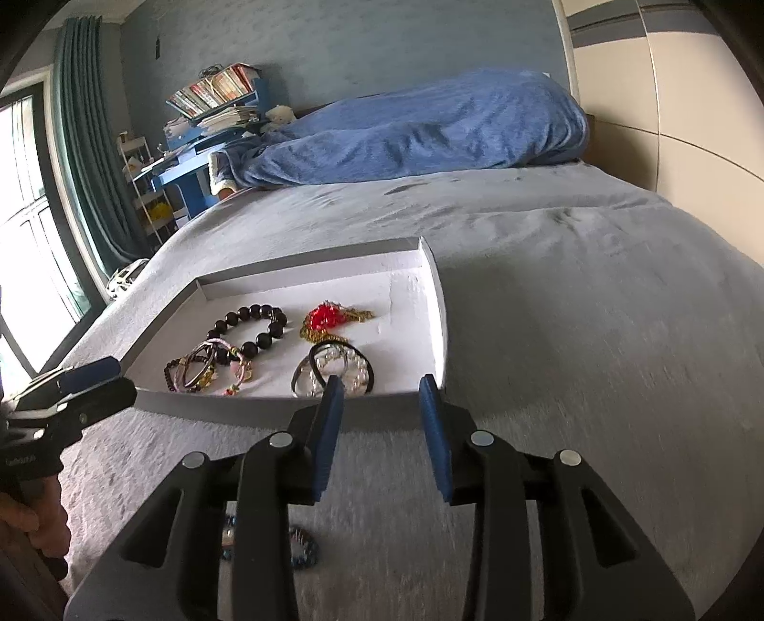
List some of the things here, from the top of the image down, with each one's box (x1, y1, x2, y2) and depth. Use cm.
- blue blanket: [213, 69, 588, 187]; 73.7 cm
- blue desk: [152, 128, 244, 218]; 130.0 cm
- white shallow box: [121, 238, 447, 428]; 28.9 cm
- black beaded bracelet: [207, 304, 288, 365]; 23.0 cm

